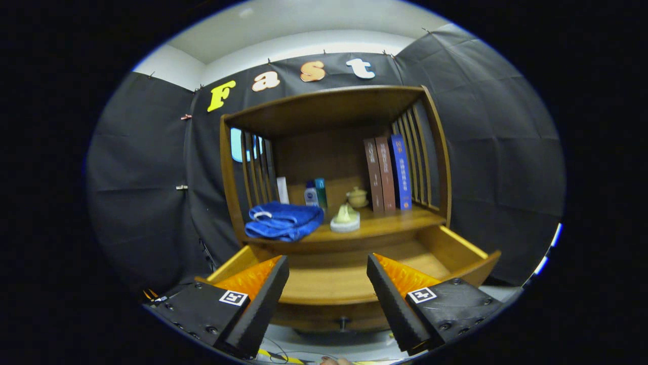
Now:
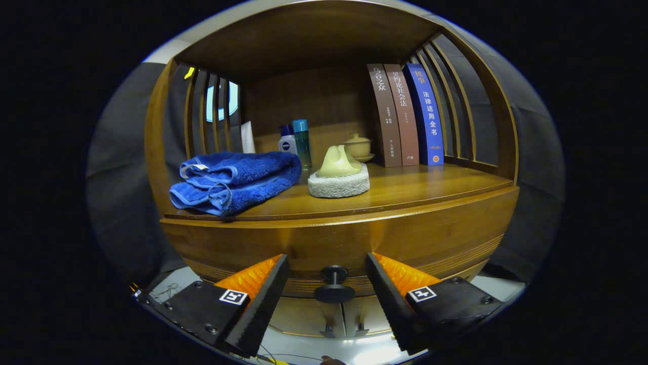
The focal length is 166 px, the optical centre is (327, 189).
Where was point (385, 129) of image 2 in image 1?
[373, 188]
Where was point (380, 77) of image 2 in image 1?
[372, 151]
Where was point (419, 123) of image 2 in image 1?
[395, 182]
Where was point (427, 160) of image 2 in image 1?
[400, 207]
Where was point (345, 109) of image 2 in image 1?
[350, 167]
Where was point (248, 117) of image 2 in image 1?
[279, 169]
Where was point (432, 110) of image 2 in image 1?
[404, 172]
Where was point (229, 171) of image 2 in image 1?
[291, 220]
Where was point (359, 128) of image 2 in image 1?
[358, 181]
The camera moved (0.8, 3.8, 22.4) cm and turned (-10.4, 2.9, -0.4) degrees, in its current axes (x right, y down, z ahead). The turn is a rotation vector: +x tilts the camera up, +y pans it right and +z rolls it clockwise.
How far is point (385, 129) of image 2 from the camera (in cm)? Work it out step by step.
Same point in image 1: (373, 188)
Lens distortion: too large to triangulate
Depth ≈ 28.8 cm
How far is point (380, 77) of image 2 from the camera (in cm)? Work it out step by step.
Same point in image 1: (372, 151)
Lens distortion: too large to triangulate
Depth ≈ 24.8 cm
